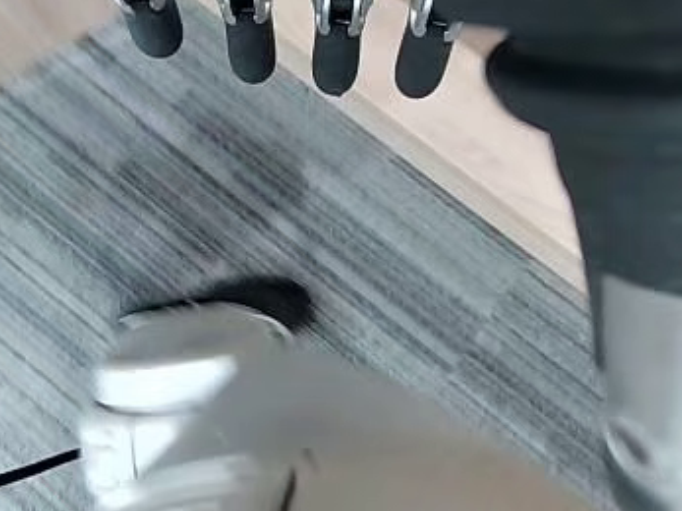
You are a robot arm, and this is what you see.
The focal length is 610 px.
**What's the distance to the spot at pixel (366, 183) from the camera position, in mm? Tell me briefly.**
Along the camera's viewing axis, the spot at pixel (366, 183) is 636 millimeters out.

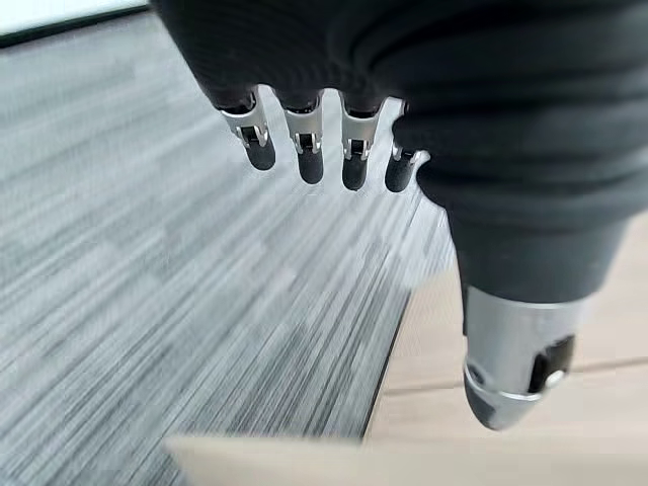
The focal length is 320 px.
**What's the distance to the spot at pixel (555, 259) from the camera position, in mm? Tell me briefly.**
Along the camera's viewing axis, the spot at pixel (555, 259) is 61 millimeters out.

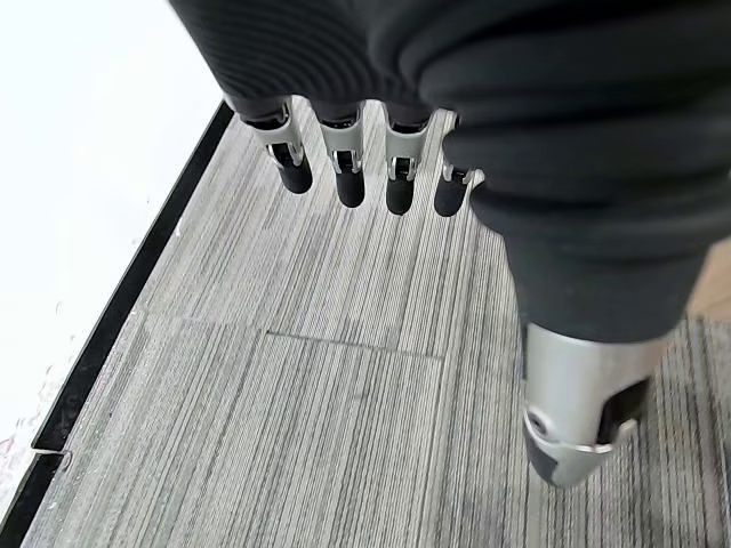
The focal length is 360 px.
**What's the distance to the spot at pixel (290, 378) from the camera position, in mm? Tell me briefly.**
Along the camera's viewing axis, the spot at pixel (290, 378) is 559 millimeters out.

